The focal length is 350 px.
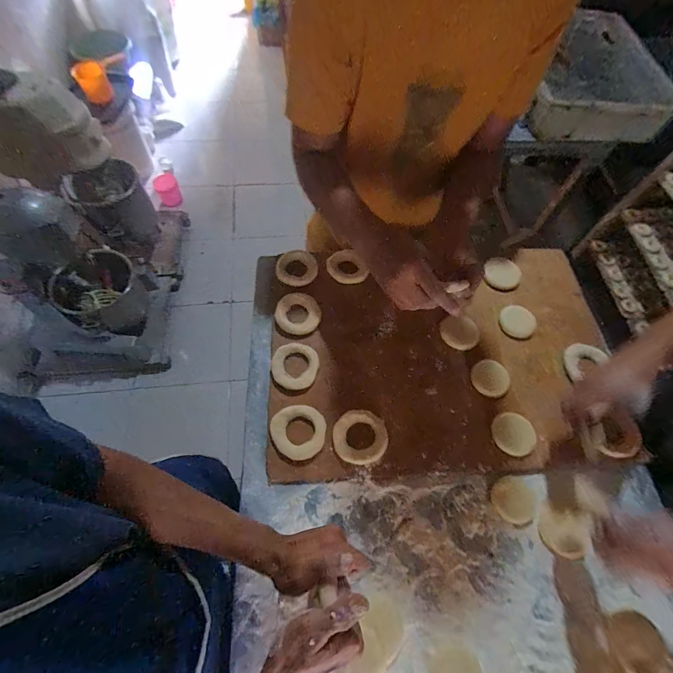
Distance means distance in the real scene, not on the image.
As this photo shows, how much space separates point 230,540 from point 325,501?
0.509 ft

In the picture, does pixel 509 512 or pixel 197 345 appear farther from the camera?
pixel 197 345

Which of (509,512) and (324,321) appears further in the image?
(324,321)

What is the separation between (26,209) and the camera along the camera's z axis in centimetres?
115.1

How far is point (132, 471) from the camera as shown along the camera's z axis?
15.47 inches

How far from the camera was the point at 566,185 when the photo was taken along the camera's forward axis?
1.52 metres

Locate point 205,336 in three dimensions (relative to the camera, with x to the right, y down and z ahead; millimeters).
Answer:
(-634, -1, 1692)

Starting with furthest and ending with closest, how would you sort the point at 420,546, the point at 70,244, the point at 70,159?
the point at 70,159, the point at 70,244, the point at 420,546

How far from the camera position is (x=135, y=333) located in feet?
4.98

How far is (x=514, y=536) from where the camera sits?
499 mm

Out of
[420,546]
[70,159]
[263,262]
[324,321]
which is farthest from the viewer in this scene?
[70,159]

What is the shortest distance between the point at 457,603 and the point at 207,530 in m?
0.34

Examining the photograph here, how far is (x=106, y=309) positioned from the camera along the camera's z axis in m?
1.46

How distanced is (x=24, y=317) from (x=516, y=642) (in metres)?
1.79

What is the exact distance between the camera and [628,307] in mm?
1528

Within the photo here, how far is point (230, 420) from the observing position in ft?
5.29

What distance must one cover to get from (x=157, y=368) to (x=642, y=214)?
7.326 ft

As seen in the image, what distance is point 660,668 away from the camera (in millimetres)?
435

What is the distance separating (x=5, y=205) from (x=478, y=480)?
1553mm

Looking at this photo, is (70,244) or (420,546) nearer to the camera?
(420,546)

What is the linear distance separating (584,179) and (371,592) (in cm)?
177.0

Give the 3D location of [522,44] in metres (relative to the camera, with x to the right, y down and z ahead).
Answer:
(0.281, -0.442, 0.530)

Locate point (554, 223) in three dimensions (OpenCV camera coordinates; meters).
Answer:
(1.036, -0.539, 1.664)
